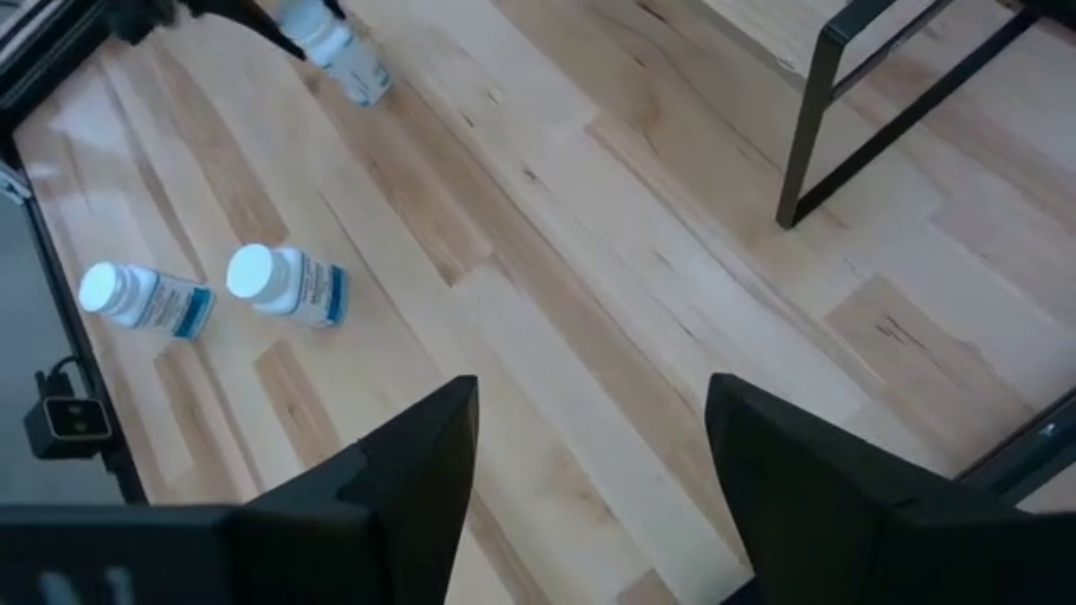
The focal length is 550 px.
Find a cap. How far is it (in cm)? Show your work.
Location: (103, 279)
Edge pixels: (89, 312), (114, 262)
Apparent size = √((114 − 89)² + (312 − 262)²) = 56 px
Actual size ≈ 4.1 cm
Depth = focal length × actual size / apparent size = 550 × 4.1 / 56 = 40.3 cm
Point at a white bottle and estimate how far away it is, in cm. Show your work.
Location: (140, 296)
Edge pixels: (137, 326), (153, 271)
Apparent size = √((153 − 137)² + (326 − 271)²) = 57 px
Actual size ≈ 4.5 cm
Depth = focal length × actual size / apparent size = 550 × 4.5 / 57 = 43.4 cm
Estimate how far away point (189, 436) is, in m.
0.458
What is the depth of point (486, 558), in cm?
36.0
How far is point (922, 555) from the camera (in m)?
0.053
